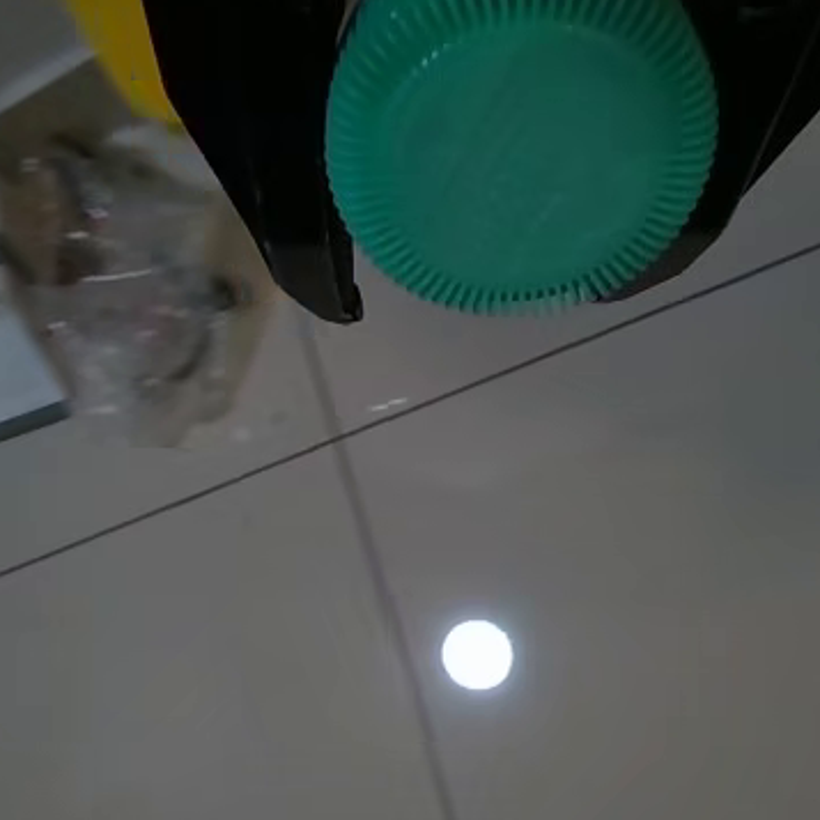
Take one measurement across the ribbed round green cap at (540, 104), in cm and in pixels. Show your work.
Physical size ≈ 2.9 cm
Opposite edges: (329, 104), (717, 104)
Size in pixels = 717 - 329 = 388 px
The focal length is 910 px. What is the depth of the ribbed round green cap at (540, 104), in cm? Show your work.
Depth = focal length * physical size / size in pixels = 910 * 2.9 / 388 = 6.8 cm
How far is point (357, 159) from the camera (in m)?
0.07
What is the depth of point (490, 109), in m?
0.07
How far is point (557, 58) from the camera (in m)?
0.06
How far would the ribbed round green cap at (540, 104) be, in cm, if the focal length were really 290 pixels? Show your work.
Depth = focal length * physical size / size in pixels = 290 * 2.9 / 388 = 2.2 cm
